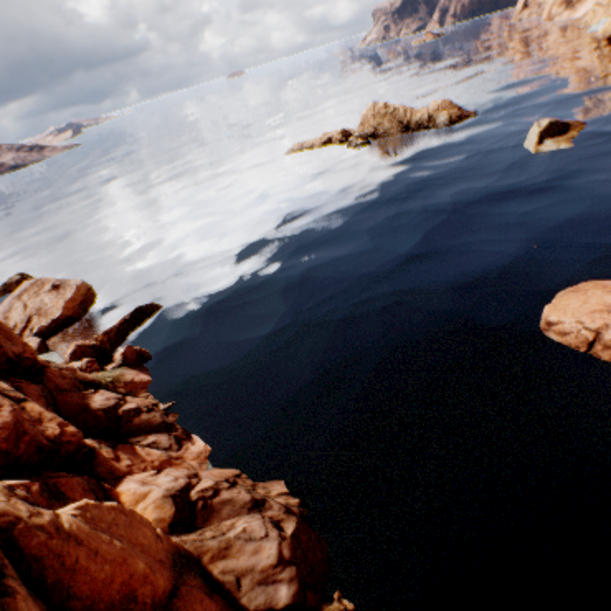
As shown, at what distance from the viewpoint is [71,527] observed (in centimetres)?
637

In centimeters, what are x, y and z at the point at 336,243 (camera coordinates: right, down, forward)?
(150, -281, 2562)

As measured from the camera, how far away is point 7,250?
4856 cm

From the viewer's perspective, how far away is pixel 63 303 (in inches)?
971

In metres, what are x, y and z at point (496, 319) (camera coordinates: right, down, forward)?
(5.67, 0.47, 15.49)

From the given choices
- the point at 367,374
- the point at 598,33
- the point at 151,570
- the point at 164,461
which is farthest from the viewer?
the point at 598,33

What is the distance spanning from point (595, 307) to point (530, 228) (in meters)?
7.67

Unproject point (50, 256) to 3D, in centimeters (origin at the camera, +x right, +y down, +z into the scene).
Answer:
(-1895, -338, 4099)

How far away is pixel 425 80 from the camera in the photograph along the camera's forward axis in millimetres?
71697

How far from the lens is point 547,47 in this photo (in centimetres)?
6641

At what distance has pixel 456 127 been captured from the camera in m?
40.8

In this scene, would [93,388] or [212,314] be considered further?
[212,314]

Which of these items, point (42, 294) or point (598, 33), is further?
point (598, 33)

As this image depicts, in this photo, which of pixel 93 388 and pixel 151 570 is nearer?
pixel 151 570

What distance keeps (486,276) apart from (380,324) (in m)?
4.15

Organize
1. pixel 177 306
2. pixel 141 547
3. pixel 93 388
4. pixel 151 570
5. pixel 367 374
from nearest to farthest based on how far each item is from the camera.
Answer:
pixel 151 570 → pixel 141 547 → pixel 367 374 → pixel 93 388 → pixel 177 306

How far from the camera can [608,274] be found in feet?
52.4

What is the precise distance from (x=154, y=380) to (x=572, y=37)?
72164mm

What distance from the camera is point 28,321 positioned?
24.7 meters

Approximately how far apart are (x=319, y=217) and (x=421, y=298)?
13.4 meters

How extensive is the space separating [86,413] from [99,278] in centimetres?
1980

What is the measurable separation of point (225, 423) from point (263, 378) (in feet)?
6.96

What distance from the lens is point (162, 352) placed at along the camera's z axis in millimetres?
20118
